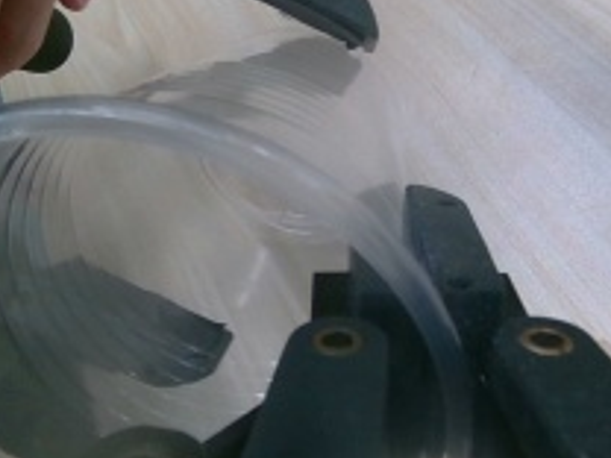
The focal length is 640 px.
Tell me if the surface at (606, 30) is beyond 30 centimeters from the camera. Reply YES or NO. NO
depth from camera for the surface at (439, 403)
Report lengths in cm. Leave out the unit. 8.1
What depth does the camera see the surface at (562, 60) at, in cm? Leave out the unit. 19.8
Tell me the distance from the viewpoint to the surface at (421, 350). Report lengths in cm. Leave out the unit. 8.1
